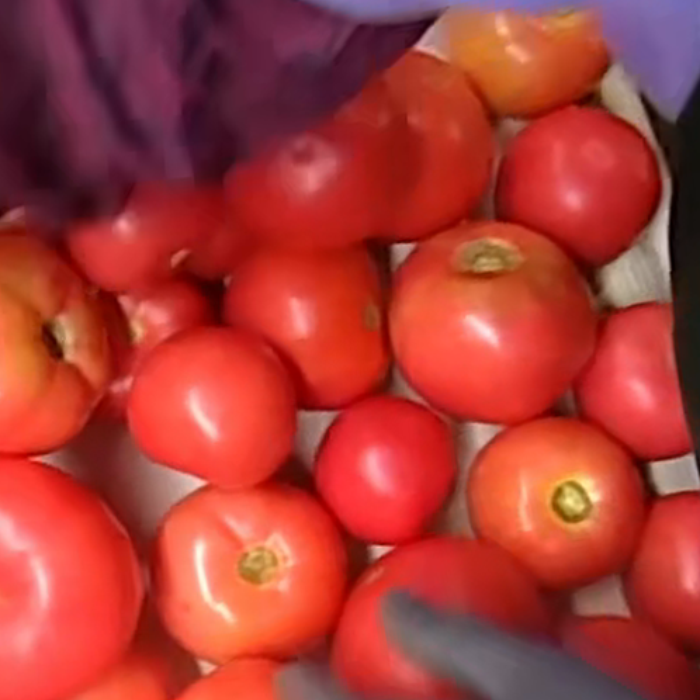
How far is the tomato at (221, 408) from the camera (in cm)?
44.0
